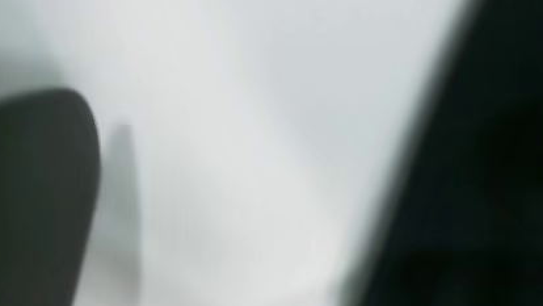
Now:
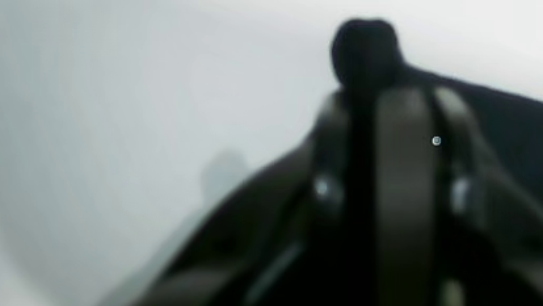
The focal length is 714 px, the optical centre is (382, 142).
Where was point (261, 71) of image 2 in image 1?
[350, 85]
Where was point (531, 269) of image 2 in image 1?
on the gripper
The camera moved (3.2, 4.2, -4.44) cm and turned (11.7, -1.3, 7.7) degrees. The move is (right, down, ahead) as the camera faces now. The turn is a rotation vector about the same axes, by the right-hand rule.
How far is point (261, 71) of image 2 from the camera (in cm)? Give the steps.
In image 1: (350, 85)
Lens distortion: small
Corrected for the turn = (350, 85) rotated by (-11.7, 1.3, -7.7) degrees = (369, 235)
Shift in y = 235 - 71 = 164 px
Pixels from centre = 235 - 142 = 93 px
Depth = (focal length × move down - pixels from centre × move ahead) / shift = (714 × 4.2 - 93 × (-4.44)) / 164 = (2998.8 - (-412.92)) / 164 = 3411.72 / 164 = 20.8 cm
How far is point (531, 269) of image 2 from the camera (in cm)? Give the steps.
In image 1: it moves with the camera, so can't triangulate
Depth ≈ 8.2 cm
